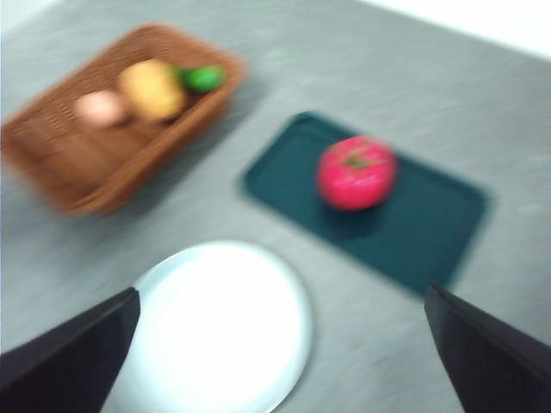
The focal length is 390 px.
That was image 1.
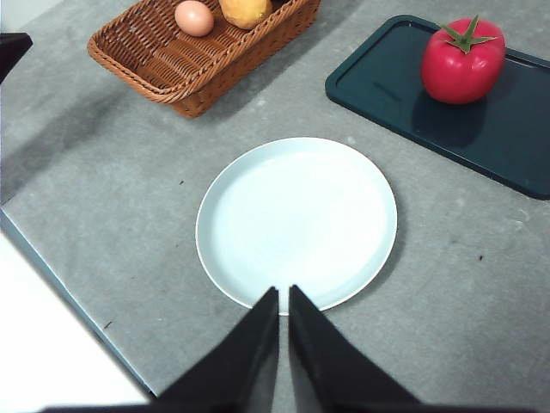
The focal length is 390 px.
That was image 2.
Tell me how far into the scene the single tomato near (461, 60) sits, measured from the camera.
0.36 m
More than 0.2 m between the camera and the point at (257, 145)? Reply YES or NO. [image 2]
YES
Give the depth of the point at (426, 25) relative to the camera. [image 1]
0.63 m
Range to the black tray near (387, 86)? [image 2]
0.44 m
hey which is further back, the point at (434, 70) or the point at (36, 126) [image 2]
the point at (36, 126)
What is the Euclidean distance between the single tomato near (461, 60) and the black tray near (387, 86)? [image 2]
0.09 m
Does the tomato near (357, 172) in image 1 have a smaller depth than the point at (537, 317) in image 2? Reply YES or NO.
NO
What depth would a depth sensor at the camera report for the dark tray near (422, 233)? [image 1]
0.43 m
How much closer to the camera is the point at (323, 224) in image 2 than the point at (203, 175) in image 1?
0.14 m
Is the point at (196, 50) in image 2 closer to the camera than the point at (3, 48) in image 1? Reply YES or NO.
YES
